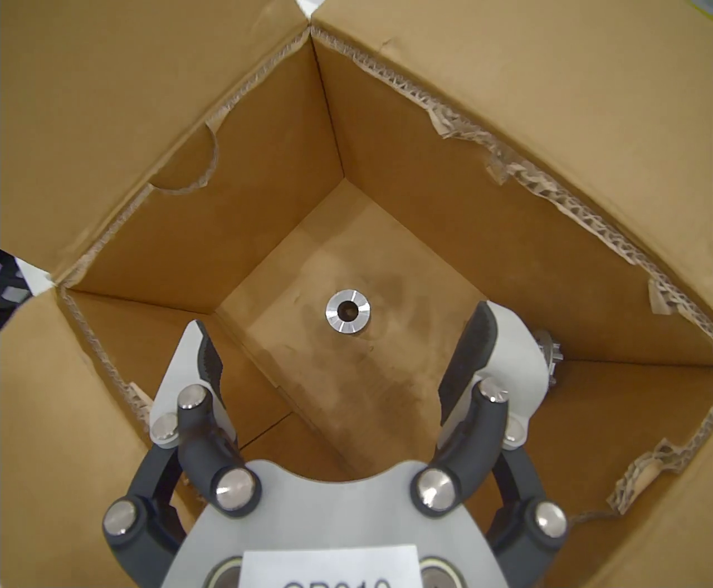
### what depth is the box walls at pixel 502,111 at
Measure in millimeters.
Estimated at 130 mm.

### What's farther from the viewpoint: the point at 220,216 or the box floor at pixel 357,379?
That's the box floor at pixel 357,379.

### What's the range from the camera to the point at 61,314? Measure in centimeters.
That's 14.7 cm.

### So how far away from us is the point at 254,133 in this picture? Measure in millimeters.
184 mm.

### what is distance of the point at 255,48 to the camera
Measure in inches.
Its depth is about 5.9 in.

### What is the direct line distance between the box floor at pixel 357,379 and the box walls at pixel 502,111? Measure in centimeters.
Around 23.8 cm.

